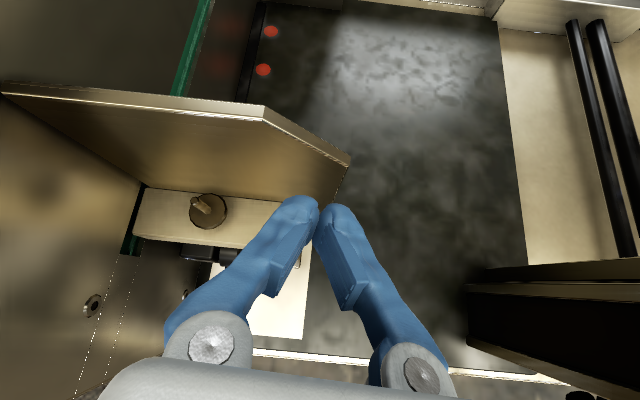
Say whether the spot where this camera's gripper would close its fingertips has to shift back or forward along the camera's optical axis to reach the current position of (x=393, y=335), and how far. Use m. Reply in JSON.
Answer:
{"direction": "back", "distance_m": 0.046}

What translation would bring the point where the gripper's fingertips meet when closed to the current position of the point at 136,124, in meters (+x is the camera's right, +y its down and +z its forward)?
(-0.082, -0.043, 0.000)

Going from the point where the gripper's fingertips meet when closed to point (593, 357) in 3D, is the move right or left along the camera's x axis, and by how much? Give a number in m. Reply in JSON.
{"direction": "right", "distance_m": 0.193}

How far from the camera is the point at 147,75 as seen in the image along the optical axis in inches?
8.17

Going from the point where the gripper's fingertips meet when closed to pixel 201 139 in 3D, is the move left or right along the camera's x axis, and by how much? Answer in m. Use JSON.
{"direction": "left", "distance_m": 0.055}

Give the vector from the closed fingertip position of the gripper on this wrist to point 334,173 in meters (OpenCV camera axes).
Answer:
(0.010, -0.023, 0.031)

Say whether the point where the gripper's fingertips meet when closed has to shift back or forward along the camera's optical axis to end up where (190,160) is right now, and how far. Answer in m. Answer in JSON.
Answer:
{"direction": "forward", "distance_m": 0.034}

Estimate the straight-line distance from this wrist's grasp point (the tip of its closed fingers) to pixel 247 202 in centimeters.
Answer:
10.9

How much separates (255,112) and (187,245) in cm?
22.0

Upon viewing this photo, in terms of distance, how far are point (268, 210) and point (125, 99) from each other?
0.121 metres

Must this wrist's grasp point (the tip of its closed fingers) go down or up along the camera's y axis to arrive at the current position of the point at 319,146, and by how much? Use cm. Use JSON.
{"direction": "up", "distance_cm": 3.4}

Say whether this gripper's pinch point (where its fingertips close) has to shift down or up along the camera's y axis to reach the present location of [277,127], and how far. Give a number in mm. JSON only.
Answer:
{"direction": "up", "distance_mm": 39}

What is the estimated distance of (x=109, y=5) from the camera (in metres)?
0.165

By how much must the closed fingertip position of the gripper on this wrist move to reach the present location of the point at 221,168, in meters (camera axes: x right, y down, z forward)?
(-0.058, -0.027, 0.041)

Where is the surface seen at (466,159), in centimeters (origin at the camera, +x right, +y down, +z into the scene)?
(21.9, -6.1, 40.3)

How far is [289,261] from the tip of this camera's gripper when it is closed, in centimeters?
3.8

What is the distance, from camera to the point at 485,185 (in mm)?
392

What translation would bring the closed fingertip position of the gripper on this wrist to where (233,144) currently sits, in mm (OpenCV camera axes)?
(-40, -35, 9)

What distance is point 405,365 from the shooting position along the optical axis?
0.066 metres

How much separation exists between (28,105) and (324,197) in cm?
15.8
